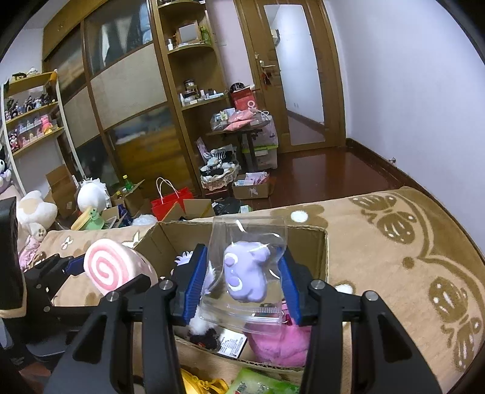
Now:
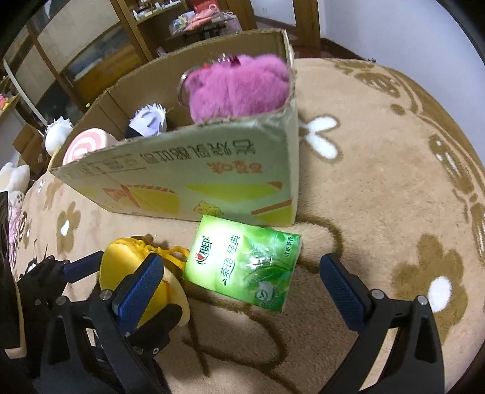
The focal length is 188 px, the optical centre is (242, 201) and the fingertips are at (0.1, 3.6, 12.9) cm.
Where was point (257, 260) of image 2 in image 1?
out of view
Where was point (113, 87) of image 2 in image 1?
[165, 223]
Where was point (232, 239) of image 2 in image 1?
[260, 387]
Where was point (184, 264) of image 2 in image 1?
[223, 391]
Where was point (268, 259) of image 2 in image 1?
out of view
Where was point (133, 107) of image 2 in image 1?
[181, 246]
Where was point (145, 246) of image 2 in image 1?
[198, 380]
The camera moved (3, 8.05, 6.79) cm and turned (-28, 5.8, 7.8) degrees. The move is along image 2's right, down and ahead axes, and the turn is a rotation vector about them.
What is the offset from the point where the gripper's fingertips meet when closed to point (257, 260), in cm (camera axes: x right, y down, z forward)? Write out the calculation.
Match in image 1: out of view, so can't triangulate
Depth ≈ 11.2 cm
Right of the camera ≈ 1.0 cm
Down from the camera ≈ 3.7 cm
Offset = (right, down, depth) - fingertips = (1.0, 3.7, 11.2) - (0.1, 3.6, 12.9) = (0.9, 0.1, -1.7) cm
If I closed now, would that point be between the fingertips? yes
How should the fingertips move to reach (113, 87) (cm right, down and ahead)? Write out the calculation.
Match in image 1: (165, 223)
Lens distortion: too large to triangulate
Depth ≈ 17.5 cm
Right of the camera ≈ -17.6 cm
Down from the camera ≈ -15.5 cm
Offset = (right, down, depth) - fingertips = (-17.6, -15.5, 17.5) - (0.1, 3.6, 12.9) = (-17.7, -19.1, 4.6) cm
If I closed now, would that point be between the fingertips? no
